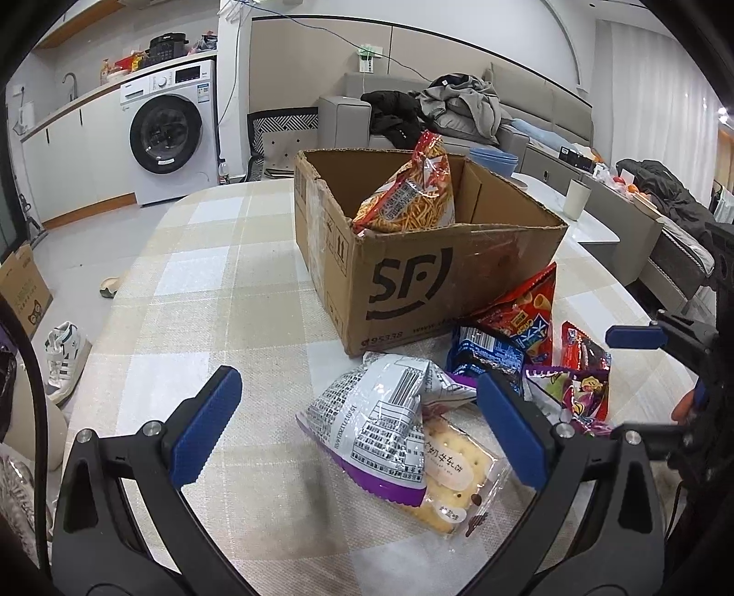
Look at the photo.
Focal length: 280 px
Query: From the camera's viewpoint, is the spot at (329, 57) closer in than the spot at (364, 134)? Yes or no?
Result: no
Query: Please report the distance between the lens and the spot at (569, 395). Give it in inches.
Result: 5.4 in
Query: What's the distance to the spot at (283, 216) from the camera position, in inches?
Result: 14.8 in
